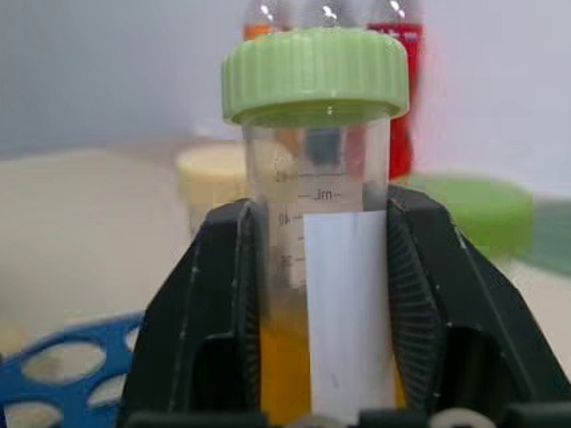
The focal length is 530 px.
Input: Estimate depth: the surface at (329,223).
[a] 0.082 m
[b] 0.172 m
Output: a
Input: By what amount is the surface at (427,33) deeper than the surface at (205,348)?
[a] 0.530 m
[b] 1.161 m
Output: a
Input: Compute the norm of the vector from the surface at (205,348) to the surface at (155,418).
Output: 0.010 m
